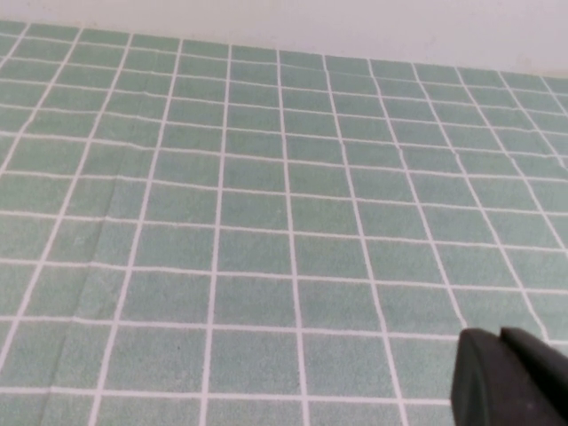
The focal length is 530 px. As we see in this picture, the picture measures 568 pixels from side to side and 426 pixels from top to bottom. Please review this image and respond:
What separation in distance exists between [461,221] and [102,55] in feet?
1.185

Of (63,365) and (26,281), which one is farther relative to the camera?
(26,281)

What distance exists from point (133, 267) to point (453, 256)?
0.699 ft

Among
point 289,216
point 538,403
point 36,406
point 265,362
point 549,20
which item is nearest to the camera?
point 538,403

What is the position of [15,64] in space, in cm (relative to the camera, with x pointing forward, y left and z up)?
(48.1, 23.2, 13.8)

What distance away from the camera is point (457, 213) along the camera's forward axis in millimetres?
408

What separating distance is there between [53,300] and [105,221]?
69 mm

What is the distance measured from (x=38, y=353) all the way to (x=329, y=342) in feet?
0.499

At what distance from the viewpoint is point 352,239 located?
37.0 centimetres

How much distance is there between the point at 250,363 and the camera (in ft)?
0.933

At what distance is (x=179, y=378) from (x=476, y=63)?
50.5cm

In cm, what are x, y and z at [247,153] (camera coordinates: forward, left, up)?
(43.1, 2.4, 5.3)

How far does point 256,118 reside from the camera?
47.3 centimetres

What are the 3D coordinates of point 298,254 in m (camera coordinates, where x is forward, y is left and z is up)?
(0.352, -0.014, -0.023)

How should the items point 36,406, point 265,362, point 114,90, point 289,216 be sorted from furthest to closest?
point 114,90 > point 289,216 > point 265,362 > point 36,406

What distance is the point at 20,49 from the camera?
1.649 feet

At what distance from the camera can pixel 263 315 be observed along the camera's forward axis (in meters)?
0.310

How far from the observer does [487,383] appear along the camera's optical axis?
88mm

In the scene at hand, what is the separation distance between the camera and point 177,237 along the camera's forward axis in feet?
1.139

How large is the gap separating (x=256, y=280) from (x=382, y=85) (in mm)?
305

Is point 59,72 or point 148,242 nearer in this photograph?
point 148,242

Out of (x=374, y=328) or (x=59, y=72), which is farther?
(x=59, y=72)

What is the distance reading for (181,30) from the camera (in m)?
0.562
